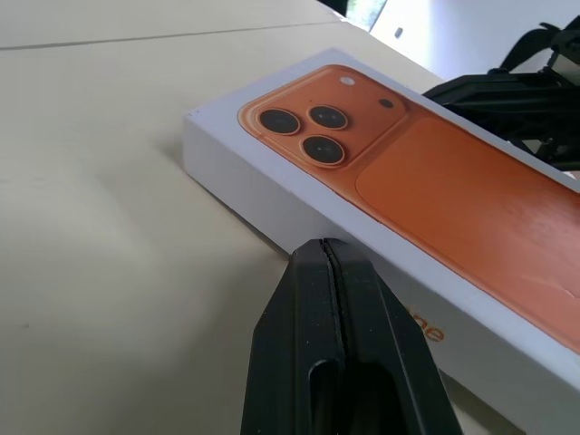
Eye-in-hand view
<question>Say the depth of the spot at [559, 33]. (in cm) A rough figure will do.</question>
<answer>16cm.</answer>
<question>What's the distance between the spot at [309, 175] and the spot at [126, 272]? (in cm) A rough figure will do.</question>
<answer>6cm.</answer>
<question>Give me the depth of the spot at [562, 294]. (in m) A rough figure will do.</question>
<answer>0.10m.</answer>
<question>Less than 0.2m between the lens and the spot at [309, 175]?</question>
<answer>Yes.</answer>
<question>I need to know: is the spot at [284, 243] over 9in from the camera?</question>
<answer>No.</answer>
